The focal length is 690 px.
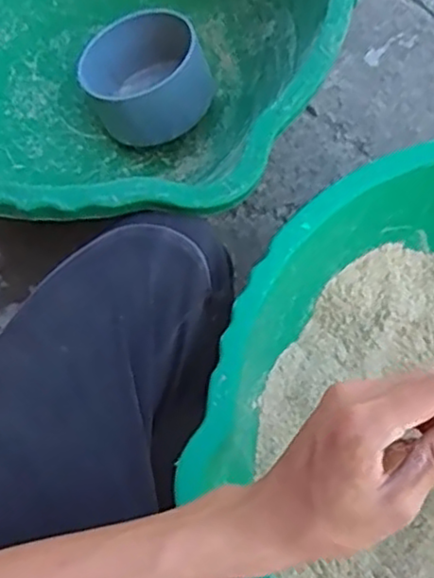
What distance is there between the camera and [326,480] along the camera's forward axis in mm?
334

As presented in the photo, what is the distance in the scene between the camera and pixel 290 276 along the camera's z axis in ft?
1.726

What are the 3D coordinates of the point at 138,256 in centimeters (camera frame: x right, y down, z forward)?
(-5.5, -2.2, 48.2)

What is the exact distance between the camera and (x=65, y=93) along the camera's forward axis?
769 mm

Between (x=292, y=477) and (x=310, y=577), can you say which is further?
(x=310, y=577)

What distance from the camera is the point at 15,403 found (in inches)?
17.26

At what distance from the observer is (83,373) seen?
451mm

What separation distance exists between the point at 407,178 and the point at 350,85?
0.944 feet

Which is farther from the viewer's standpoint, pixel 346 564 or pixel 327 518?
pixel 346 564

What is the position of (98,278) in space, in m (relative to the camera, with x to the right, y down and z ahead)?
(-0.081, -0.006, 0.473)

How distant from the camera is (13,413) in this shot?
436 mm

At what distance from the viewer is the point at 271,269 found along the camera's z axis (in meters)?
0.494

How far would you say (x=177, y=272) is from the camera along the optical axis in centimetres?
48.6

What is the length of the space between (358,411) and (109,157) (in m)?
0.489

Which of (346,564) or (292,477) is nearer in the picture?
(292,477)

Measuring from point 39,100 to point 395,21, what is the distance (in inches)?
16.23

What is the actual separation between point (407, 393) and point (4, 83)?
0.604 m

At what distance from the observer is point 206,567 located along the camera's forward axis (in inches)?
13.58

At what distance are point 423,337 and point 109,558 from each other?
14.21 inches

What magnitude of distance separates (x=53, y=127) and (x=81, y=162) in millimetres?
54

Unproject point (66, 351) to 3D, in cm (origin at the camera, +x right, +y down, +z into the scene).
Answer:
(-9.9, 4.2, 45.3)
